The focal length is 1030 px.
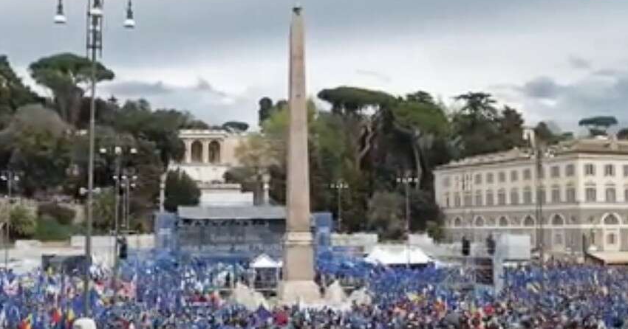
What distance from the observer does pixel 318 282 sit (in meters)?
41.5

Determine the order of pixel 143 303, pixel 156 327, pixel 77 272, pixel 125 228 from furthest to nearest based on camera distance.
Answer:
pixel 125 228, pixel 77 272, pixel 143 303, pixel 156 327

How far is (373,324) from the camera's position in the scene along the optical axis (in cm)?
2537

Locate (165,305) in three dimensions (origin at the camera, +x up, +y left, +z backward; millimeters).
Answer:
(-4166, 4408, -30493)

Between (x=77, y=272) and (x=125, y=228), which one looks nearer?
(x=77, y=272)

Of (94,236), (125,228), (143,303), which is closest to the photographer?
(143,303)

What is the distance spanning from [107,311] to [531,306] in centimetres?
1228

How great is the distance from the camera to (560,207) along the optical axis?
75168mm

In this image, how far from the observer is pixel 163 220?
2531 inches

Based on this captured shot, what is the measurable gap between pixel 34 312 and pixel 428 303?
442 inches

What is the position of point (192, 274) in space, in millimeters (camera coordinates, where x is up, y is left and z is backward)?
(-4612, 5078, -43022)

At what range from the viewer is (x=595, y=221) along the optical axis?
73394 millimetres

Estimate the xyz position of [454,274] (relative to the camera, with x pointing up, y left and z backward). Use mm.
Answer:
(-4614, -5919, -43485)

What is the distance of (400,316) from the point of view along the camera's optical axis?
2639cm

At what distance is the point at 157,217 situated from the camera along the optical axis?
2570 inches

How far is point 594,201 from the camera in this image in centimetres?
7338

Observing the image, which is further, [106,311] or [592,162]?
[592,162]

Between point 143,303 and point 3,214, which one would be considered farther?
point 3,214

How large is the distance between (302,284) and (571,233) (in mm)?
43522

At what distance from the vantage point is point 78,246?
2682 inches

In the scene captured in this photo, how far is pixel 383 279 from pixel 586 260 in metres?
28.5

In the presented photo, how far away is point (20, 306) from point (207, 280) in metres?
13.8

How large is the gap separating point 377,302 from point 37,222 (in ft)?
166
